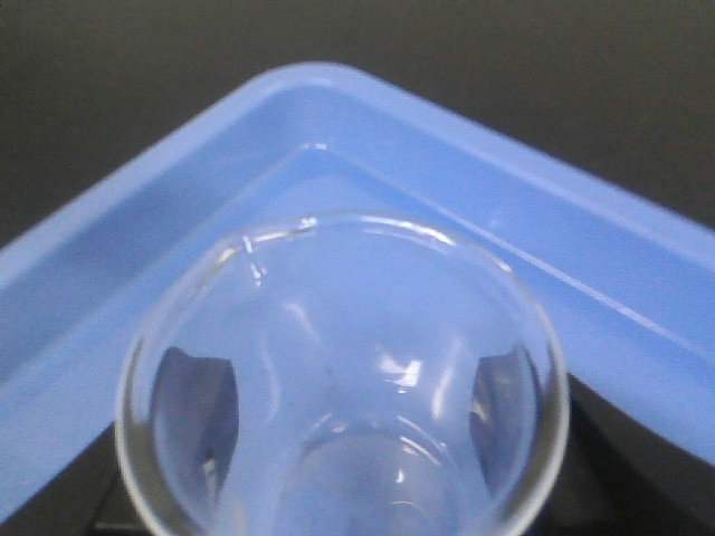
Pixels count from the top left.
**How much farther into the scene does point (364, 197) lie than point (19, 405)?
[A] 6.1 centimetres
[B] 14.8 centimetres
[C] 9.5 centimetres
[D] 3.9 centimetres**
[A] 6.1 centimetres

**What is the distance between the camera and the blue tray near (335, 102)?
[A] 24.9 centimetres
[B] 11.3 centimetres
[C] 5.2 centimetres
[D] 54.6 centimetres**
[A] 24.9 centimetres

**Tell me: point (181, 314) or point (466, 30), which is nearer the camera?
[A] point (181, 314)
[B] point (466, 30)**
[A] point (181, 314)

**What's the range from the camera to point (352, 517)?
[A] 20.4 centimetres
[B] 11.7 centimetres**
[B] 11.7 centimetres

**How far does point (199, 22) lie from the point of view of this shot?
[A] 15.0 centimetres
[B] 57.9 centimetres
[C] 36.9 centimetres
[D] 23.5 centimetres**
[C] 36.9 centimetres

**the depth at point (167, 255)?
[A] 4.1 centimetres
[B] 7.2 centimetres
[C] 22.2 centimetres
[D] 12.7 centimetres**
[C] 22.2 centimetres

